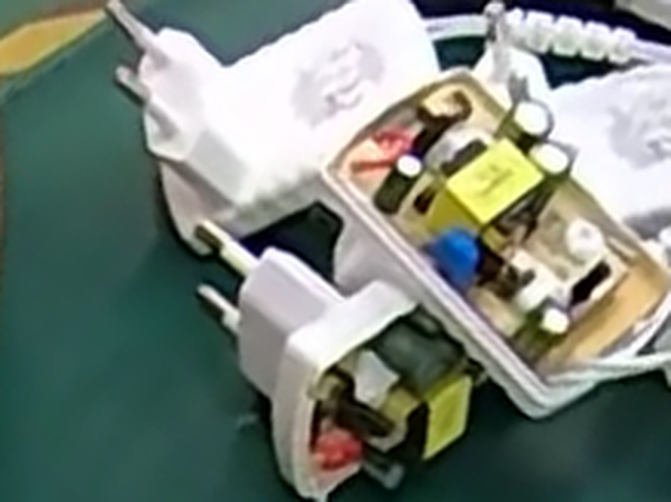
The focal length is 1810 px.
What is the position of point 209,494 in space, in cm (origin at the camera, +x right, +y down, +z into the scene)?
(-2.3, 4.4, 32.6)

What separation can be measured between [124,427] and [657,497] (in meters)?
0.10

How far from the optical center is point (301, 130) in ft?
1.17

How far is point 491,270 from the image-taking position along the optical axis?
0.30 metres

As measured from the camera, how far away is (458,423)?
324 mm

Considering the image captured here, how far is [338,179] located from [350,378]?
0.03 metres

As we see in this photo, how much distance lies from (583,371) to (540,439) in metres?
0.05

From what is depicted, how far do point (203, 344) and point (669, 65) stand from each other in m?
0.11

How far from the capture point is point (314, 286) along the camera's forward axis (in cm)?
31.9

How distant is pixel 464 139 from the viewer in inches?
12.37

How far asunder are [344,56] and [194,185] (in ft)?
0.13

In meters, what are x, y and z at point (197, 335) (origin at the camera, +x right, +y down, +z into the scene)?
(-0.027, 0.016, 0.354)

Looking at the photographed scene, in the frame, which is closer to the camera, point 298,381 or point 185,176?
point 298,381

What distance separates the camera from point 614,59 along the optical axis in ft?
1.20

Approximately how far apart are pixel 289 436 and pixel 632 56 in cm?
11.2

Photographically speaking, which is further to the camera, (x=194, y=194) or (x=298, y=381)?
(x=194, y=194)

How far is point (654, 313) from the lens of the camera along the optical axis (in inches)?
12.31

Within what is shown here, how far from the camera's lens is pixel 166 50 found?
35.6 centimetres

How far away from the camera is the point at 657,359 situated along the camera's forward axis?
298mm

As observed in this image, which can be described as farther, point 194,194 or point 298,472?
point 194,194

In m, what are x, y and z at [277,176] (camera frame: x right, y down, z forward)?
(-0.011, -0.015, 0.353)
